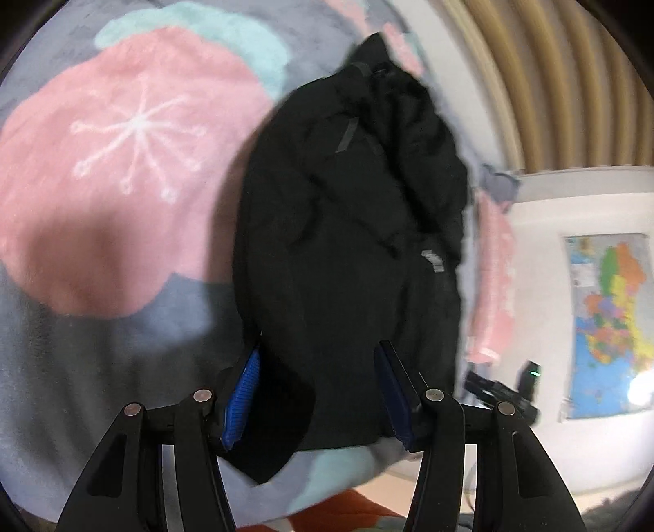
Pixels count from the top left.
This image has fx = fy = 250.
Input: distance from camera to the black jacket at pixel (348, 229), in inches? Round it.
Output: ~9 inches
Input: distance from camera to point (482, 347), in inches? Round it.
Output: ~26 inches
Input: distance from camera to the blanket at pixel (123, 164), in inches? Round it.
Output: ~4 inches
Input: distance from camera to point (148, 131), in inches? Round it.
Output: ~4 inches
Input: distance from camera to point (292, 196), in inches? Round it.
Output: ~7 inches
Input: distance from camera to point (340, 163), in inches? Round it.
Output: ~8 inches
